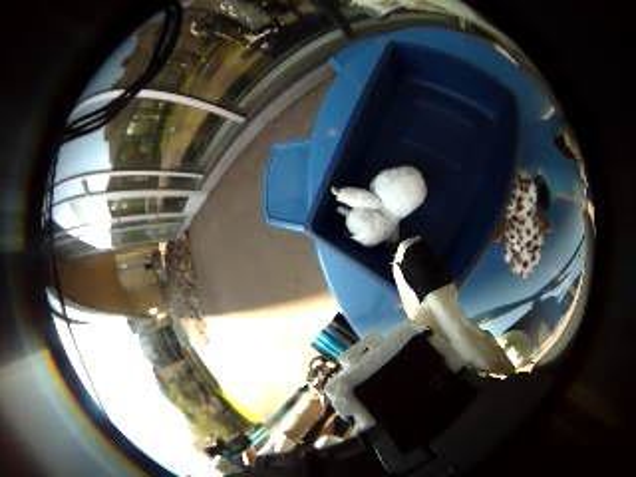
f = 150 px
Tell me the distance from the viewpoint to pixel (388, 299). Answer in feet. Number only.
0.9
What is the depth value of pixel (181, 245), in feet? Number only.
10.7
Check if pixel (227, 275) is closer to camera than pixel (422, 227). True or false?
False
Can you tell how far pixel (207, 317) is from the camera, in feet? Number only.
10.3
How far away does pixel (213, 148) sit from the point where this was shot, in feet? Number only.
5.0
What is the depth value of pixel (352, 334), in feet? Number only.
1.3
Quick check: how far is pixel (227, 275) from pixel (388, 299), in feet? Number only.
7.9
